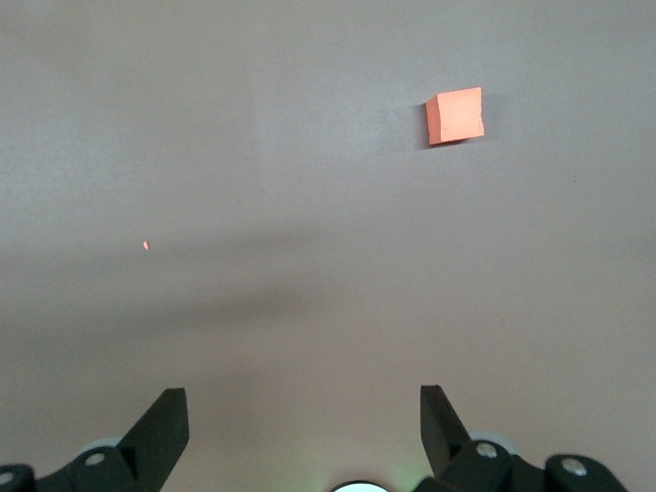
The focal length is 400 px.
What's the camera depth reading for the surface at x=237, y=215 (inches)? Format: JSON
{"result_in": 24.2}
Give me the direct distance from the surface at x=593, y=362 to the surface at x=578, y=344. Report lengths in inches. Format: JSON
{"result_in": 1.7}
So how far away from us is the surface at x=330, y=454 in this picture (inches)? Format: JSON
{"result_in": 27.3}
dist the surface at x=295, y=422 to the surface at x=237, y=215 (inches)? Format: JSON
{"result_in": 14.5}
